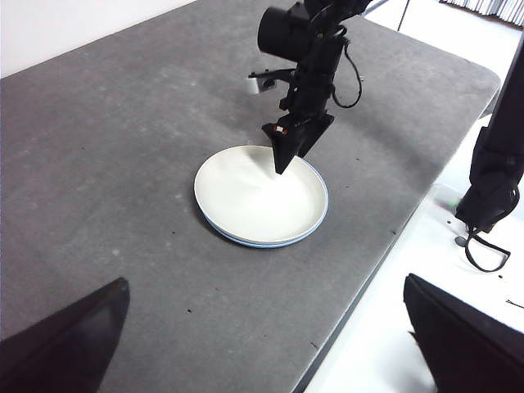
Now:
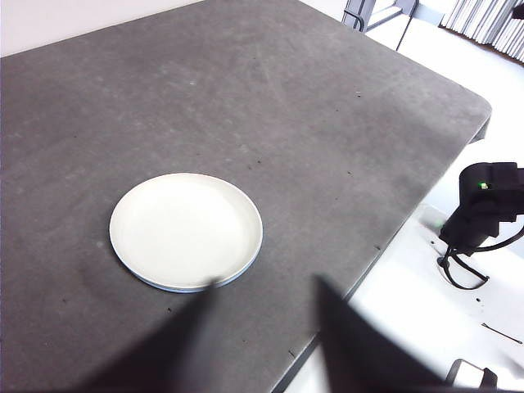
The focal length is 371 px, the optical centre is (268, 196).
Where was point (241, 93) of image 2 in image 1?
[243, 89]
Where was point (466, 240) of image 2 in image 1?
[484, 218]
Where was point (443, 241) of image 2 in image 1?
[459, 219]
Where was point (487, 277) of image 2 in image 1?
[508, 252]
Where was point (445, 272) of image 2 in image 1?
[466, 252]
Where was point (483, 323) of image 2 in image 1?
[507, 300]
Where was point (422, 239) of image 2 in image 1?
[438, 220]
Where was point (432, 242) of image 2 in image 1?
[449, 222]
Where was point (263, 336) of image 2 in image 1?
[284, 330]
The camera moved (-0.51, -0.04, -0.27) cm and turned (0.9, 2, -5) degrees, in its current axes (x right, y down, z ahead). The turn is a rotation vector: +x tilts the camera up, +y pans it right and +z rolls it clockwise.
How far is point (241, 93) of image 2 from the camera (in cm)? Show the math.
In image 1: (243, 89)
Lens distortion: small
Corrected for the turn = (243, 89) rotated by (-0.9, -2, 5) degrees = (239, 93)
Parallax in x = 239 − 241 = -2 px, too small to triangulate
Depth ≈ 78.9 cm
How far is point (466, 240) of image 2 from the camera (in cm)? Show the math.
In image 1: (484, 218)
Lens distortion: small
Corrected for the turn = (484, 218) rotated by (-0.9, -2, 5) degrees = (464, 241)
Parallax in x = 464 − 466 = -2 px, too small to triangulate
Depth ≈ 56.4 cm
